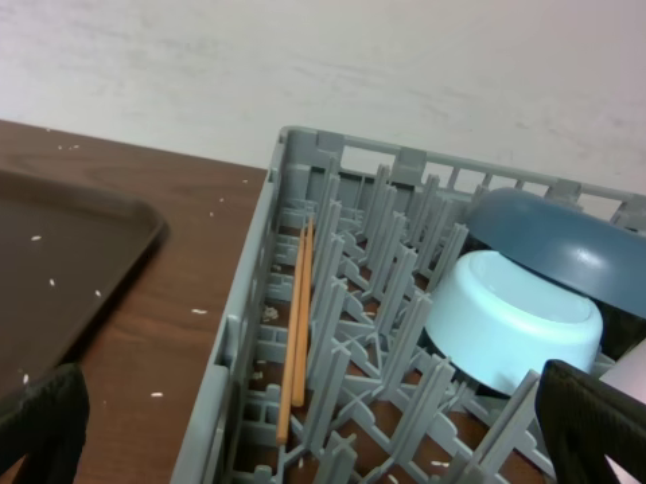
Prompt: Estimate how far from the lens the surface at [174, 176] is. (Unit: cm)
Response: 53.5 cm

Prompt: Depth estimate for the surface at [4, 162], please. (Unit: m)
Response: 0.485 m

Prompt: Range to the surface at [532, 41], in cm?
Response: 52.9 cm

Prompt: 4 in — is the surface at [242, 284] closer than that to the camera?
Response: no

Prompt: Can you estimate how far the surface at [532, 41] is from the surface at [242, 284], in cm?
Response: 49.9 cm

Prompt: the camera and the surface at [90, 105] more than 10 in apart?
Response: yes

